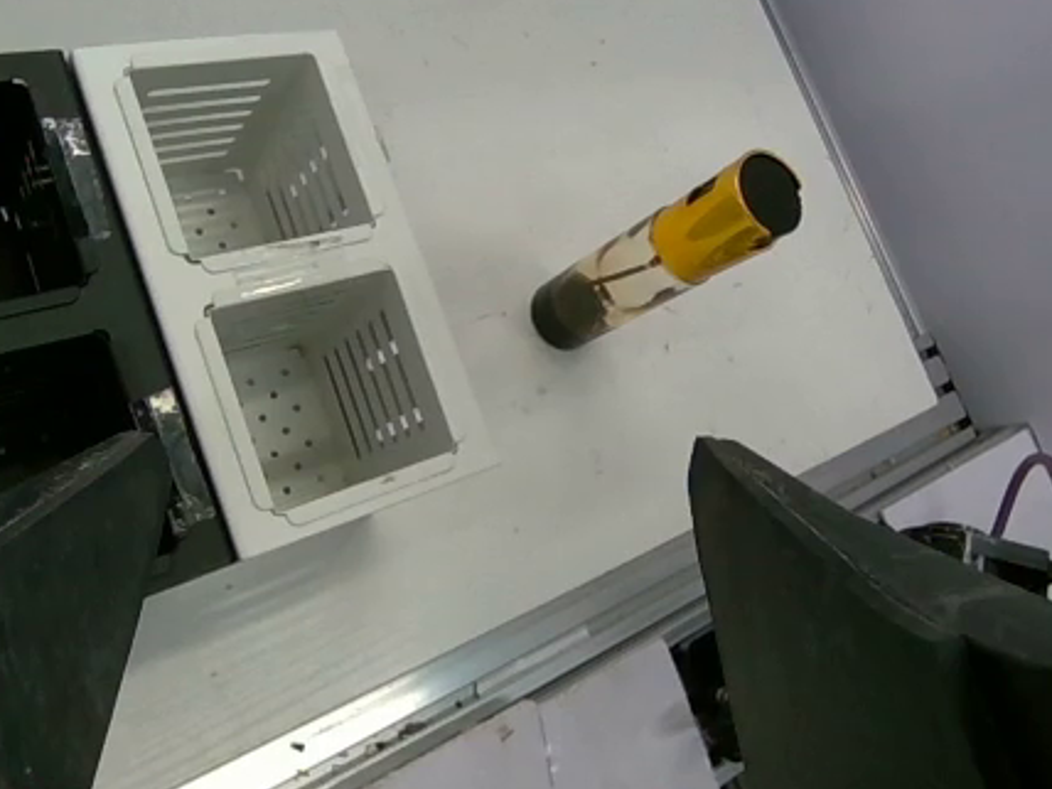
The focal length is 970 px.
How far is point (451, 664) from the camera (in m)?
0.478
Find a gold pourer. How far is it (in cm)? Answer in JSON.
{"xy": [731, 217], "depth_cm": 41.7}
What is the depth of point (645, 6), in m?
0.681
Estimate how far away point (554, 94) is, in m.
0.616
